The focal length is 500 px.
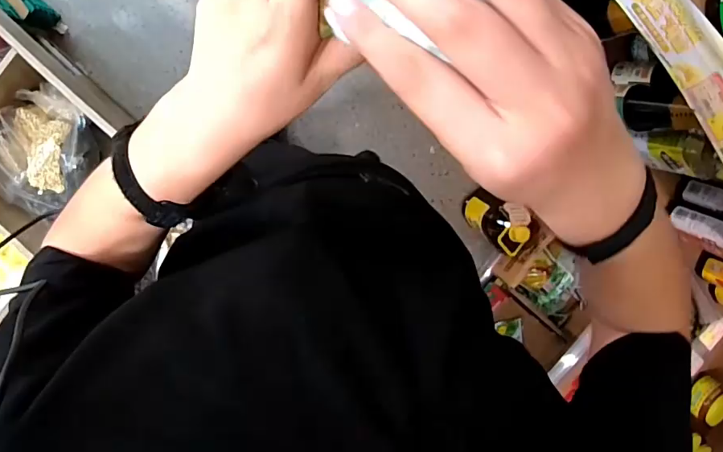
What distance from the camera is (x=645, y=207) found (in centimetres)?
26.2

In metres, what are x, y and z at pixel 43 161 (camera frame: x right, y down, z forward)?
(-0.632, -0.111, 0.840)

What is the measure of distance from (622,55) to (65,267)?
74.8 centimetres

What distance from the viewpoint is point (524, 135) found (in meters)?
0.174

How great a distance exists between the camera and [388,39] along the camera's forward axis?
0.182 m

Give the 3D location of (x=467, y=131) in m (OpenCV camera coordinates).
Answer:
(0.040, -0.034, 0.179)

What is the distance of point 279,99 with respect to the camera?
26.6cm

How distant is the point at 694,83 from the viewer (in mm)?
344

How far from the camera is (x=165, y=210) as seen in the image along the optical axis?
13.11 inches

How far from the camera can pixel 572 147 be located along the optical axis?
18.3cm

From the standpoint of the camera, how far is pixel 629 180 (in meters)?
0.236

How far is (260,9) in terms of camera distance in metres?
0.231

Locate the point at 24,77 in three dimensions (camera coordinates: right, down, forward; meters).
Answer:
(-0.676, -0.281, 0.798)
